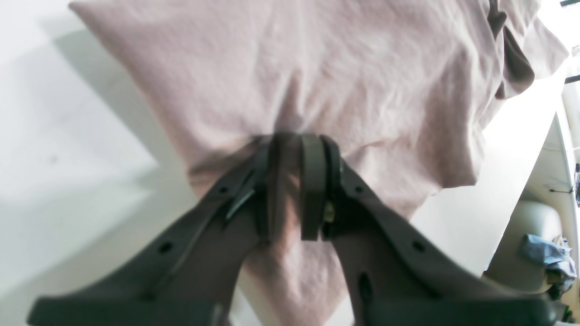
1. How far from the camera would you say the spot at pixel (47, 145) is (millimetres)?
87 millimetres.
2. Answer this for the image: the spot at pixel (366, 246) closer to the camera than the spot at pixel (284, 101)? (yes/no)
Yes.
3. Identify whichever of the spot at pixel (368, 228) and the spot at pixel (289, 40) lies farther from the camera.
The spot at pixel (289, 40).
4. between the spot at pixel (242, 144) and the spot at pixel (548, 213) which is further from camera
The spot at pixel (548, 213).
